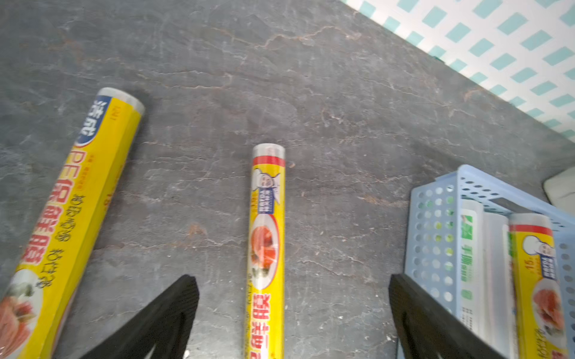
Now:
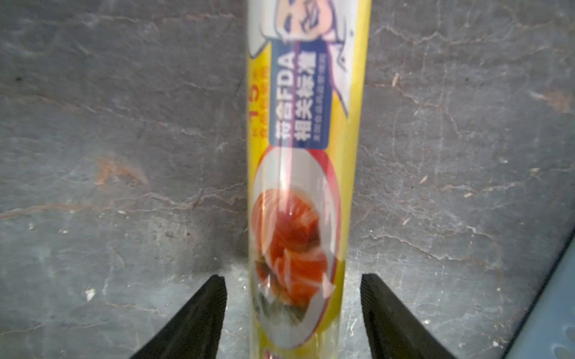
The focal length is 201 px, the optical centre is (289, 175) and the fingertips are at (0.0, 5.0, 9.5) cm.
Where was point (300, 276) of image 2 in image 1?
[266, 256]
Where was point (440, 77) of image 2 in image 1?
[319, 192]
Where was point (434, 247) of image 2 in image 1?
[334, 268]
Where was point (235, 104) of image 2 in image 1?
[244, 204]
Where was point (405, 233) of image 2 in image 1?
[318, 259]
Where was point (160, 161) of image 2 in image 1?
[213, 225]
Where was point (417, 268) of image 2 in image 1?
[328, 280]
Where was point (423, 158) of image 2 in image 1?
[319, 223]
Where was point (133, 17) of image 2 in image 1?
[213, 178]
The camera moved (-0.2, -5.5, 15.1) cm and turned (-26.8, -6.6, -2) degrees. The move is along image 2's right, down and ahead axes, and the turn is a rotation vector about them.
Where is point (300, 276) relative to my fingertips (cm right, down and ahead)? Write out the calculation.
In image 1: (266, 256)
Lens distortion: small
With the camera's turn undone = (266, 256) rotated by (26.8, 6.6, 2) degrees = (289, 157)
Shift in y = 157 - 276 = -119 px
Pixels from centre = 157 - 175 = -18 px
Depth = (focal length * move down - pixels from centre * move ahead) / shift = (201 * (-5.5) - (-18) * 15.1) / (-119) = (-1105.5 - (-271.8)) / (-119) = -833.7 / (-119) = 7.0 cm
Right of the camera: about 0.4 cm
Down from the camera: about 3.3 cm
From the fingertips = (right, down, depth) - fingertips = (0.4, 3.3, 7.0) - (0.0, 5.0, 9.5) = (0.4, -1.7, -2.5) cm
Between the fingers? no
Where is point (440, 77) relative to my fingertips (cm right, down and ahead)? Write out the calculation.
In image 1: (319, 192)
Lens distortion: small
With the camera's turn undone = (319, 192) rotated by (26.8, 6.6, 2) degrees = (348, 95)
Shift in x = 348 - 440 = -92 px
Pixels from centre = 348 - 289 = 59 px
Depth = (focal length * move right - pixels from centre * move ahead) / shift = (201 * (-0.2) - 59 * 15.1) / (-92) = (-40.2 - 890.9) / (-92) = -931.1 / (-92) = 10.1 cm
Right of the camera: about 7.6 cm
Down from the camera: about -4.6 cm
From the fingertips = (right, down, depth) - fingertips = (7.6, -4.6, 10.1) - (0.0, 5.0, 9.5) = (7.6, -9.6, 0.6) cm
Between the fingers? no
